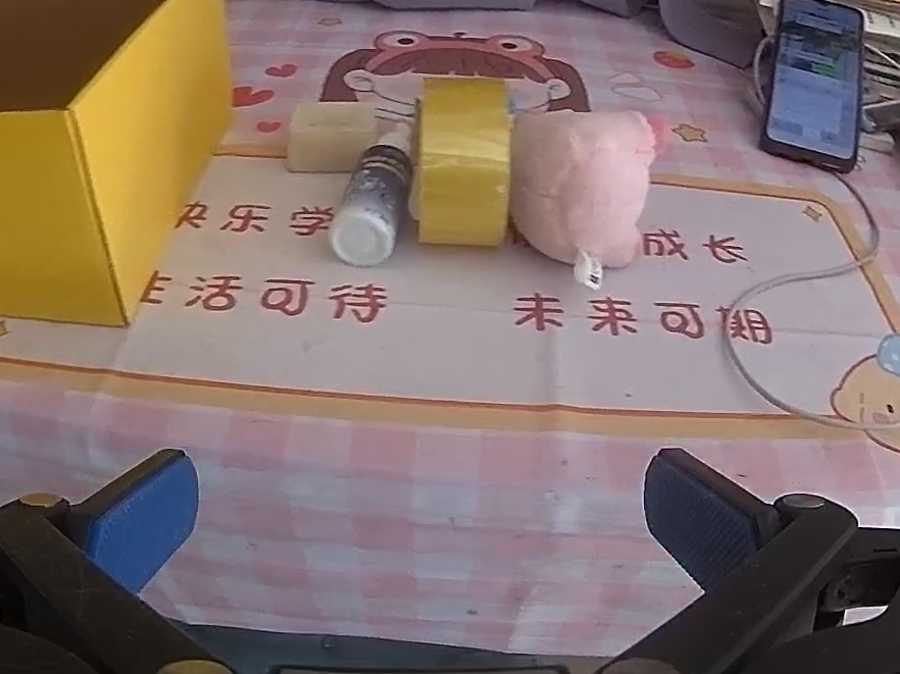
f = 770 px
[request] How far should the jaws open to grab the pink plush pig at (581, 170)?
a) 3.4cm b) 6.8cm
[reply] b
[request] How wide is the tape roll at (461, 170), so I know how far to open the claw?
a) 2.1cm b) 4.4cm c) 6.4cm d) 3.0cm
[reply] b
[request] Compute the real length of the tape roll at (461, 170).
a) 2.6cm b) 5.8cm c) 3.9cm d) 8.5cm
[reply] d
